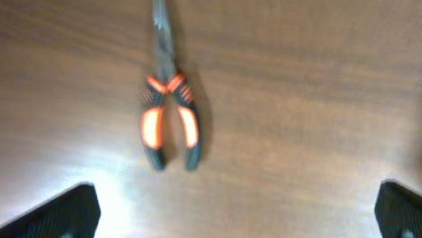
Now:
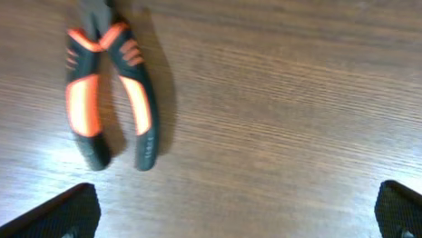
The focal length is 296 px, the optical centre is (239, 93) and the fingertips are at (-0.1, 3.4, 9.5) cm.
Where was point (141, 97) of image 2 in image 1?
[192, 121]
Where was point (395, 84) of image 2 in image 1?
[357, 113]
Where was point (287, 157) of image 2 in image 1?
[287, 163]
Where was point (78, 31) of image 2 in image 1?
[153, 79]
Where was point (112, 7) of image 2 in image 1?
[176, 64]
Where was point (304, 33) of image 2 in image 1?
[296, 79]
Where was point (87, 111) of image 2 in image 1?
[156, 131]
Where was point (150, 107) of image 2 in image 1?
[197, 128]
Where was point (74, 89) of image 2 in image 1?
[148, 116]
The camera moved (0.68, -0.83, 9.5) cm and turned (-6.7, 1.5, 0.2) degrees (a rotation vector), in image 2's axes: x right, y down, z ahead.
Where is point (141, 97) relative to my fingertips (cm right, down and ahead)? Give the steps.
Same point in image 1: (192, 121)
Lens distortion: small
Without the rotation = (192, 121) rotated by (6.7, -1.5, -0.2) degrees = (184, 87)
Disparity in x = 184 - 141 = 43 px
Pixels from centre = 184 - 239 = -55 px
Depth = (focal length * move right - pixels from centre * move ahead) / disparity = (296 * 0.68 - (-55) * 9.5) / 43 = (201.28 - (-522.5)) / 43 = 723.78 / 43 = 16.8 cm
Right of the camera = (x - centre x) * depth / focal length = (141 - 239) * 16.8 / 296 = -5.6 cm
Down from the camera = (y - centre y) * depth / focal length = (97 - 93) * 16.8 / 296 = 0.2 cm
Offset = (right, down, depth) - fingertips = (-5.6, 0.2, 16.8) - (-0.1, 3.4, 9.5) = (-5.5, -3.2, 7.3) cm
If I closed now, would that point be between the fingertips? no
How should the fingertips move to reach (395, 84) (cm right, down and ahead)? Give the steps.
Same point in image 1: (357, 113)
Lens distortion: small
Without the rotation = (357, 113) rotated by (6.7, -1.5, -0.2) degrees = (348, 78)
Disparity in x = 348 - 395 = -47 px
Pixels from centre = 348 - 239 = 109 px
Depth = (focal length * move right - pixels from centre * move ahead) / disparity = (296 * 0.68 - 109 * 9.5) / (-47) = (201.28 - 1035.5) / (-47) = -834.22 / (-47) = 17.7 cm
Right of the camera = (x - centre x) * depth / focal length = (395 - 239) * 17.7 / 296 = 9.3 cm
Down from the camera = (y - centre y) * depth / focal length = (84 - 93) * 17.7 / 296 = -0.5 cm
Offset = (right, down, depth) - fingertips = (9.3, -0.5, 17.7) - (-0.1, 3.4, 9.5) = (9.4, -3.9, 8.2) cm
If I closed now, would that point be between the fingertips? no
